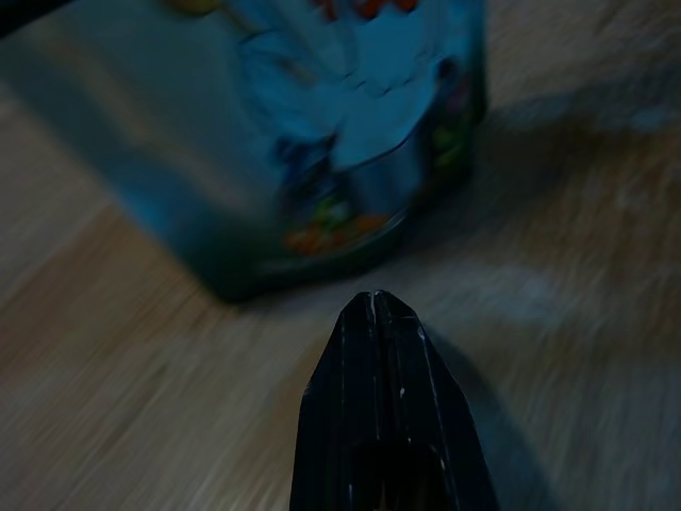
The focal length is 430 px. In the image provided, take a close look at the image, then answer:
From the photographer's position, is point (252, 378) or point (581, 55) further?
point (581, 55)

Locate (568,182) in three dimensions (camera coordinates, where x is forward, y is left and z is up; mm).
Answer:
(130, -71, 22)

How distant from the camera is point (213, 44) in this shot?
0.265 ft

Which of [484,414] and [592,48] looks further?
[592,48]

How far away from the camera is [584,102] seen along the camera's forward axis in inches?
5.99

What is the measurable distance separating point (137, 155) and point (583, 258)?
113mm

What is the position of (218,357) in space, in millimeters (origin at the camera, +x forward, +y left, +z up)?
(127, 36, -31)

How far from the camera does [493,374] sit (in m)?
0.101

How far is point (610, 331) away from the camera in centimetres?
9.9

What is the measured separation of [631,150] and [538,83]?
0.166 ft

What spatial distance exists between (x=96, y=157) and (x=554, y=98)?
0.153 m

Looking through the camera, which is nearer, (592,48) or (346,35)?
(346,35)

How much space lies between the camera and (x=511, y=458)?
0.089 meters

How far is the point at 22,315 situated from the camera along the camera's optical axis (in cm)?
16.5

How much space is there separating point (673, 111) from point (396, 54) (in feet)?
0.339

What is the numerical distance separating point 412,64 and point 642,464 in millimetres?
99

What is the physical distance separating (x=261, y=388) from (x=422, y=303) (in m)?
0.050

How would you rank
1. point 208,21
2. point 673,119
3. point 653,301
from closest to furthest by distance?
point 208,21, point 653,301, point 673,119

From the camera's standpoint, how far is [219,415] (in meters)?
0.115

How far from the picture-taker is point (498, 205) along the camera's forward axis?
13.2 cm

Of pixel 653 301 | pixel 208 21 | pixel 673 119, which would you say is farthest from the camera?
pixel 673 119

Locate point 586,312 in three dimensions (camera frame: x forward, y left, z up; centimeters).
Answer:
(10.4, -6.1, -1.4)

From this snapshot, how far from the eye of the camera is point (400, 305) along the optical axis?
99mm
